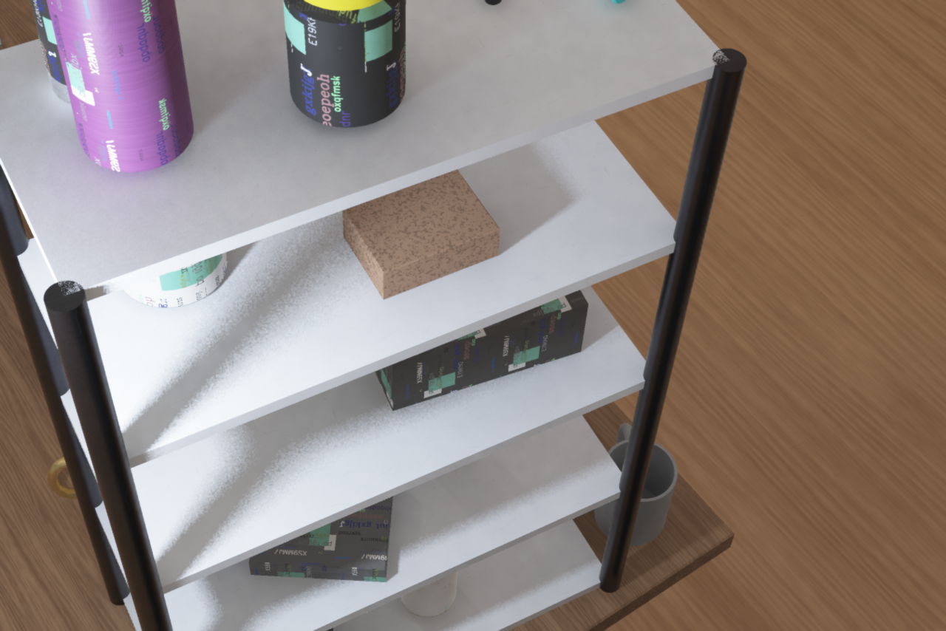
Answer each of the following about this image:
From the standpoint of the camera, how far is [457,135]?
2.844ft

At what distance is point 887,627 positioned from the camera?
7.646ft

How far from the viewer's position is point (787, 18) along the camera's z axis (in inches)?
126.39

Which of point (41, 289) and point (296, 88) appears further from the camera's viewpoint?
point (41, 289)

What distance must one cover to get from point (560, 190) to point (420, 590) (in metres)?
0.458

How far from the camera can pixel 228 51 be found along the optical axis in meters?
0.903

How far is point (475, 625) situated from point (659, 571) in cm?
19.0

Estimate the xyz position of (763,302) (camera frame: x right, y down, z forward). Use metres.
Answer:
(0.527, -0.023, 2.724)

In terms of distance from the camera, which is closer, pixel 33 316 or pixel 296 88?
pixel 296 88

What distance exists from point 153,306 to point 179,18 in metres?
0.189

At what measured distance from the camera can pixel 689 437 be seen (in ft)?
8.321

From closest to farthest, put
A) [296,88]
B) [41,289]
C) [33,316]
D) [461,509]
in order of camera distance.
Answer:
1. [296,88]
2. [41,289]
3. [33,316]
4. [461,509]

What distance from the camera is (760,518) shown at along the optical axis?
2.443m

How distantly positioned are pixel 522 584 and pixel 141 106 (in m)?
0.762

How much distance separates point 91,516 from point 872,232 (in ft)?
6.321

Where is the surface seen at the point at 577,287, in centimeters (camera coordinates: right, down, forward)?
(7.1, -1.9, 102.2)

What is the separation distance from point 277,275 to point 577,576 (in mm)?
555

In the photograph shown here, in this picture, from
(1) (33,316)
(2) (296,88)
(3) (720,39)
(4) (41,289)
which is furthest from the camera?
(3) (720,39)

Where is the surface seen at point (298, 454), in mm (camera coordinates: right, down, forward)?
(-130, 104, 1117)

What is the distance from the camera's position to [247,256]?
1019 millimetres

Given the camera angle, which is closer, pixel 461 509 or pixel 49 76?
pixel 49 76

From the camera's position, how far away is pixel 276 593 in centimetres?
122.7

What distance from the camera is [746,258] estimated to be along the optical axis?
2788mm
